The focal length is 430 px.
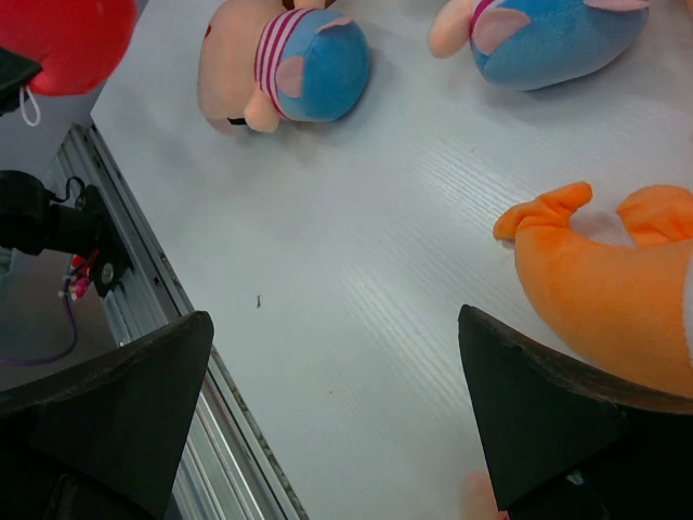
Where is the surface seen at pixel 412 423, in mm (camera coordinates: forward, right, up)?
(288, 43, -108)

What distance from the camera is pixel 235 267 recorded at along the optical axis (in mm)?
427

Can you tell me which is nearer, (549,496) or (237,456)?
(549,496)

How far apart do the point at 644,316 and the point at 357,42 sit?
0.920 feet

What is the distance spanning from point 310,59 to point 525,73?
0.158 metres

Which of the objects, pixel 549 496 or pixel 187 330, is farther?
pixel 187 330

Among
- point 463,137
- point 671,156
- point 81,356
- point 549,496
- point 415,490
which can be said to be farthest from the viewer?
point 81,356

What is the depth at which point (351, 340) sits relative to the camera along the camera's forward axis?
32.9 cm

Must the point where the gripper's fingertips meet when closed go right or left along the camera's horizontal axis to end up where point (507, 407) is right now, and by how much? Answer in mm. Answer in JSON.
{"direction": "right", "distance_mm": 44}

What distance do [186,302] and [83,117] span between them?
1.709 ft

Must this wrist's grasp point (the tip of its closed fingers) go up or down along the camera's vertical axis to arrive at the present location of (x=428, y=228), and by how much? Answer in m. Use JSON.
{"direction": "up", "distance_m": 0.045}

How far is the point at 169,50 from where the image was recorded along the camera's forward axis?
60.2 centimetres

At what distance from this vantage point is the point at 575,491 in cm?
7.3

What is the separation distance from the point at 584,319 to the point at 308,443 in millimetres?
229

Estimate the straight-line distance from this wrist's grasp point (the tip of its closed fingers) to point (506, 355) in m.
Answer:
0.064

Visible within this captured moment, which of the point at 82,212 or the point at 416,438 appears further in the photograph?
the point at 82,212

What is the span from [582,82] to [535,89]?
3.1cm

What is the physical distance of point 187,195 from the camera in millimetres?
503

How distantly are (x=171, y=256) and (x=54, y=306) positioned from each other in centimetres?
31.0

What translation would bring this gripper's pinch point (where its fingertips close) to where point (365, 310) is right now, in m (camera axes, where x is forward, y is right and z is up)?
(0.178, 0.018, -0.017)

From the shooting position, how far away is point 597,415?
0.065m

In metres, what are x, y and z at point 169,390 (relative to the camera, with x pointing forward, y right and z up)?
(0.114, -0.048, -0.034)

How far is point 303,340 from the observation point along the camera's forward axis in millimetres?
357

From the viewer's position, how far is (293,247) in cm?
38.5

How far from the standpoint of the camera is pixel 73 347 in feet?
1.961

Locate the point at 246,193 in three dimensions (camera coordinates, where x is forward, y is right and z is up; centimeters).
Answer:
(43.9, -10.5, 7.2)

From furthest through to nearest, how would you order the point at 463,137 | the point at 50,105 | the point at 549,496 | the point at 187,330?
the point at 50,105, the point at 463,137, the point at 187,330, the point at 549,496
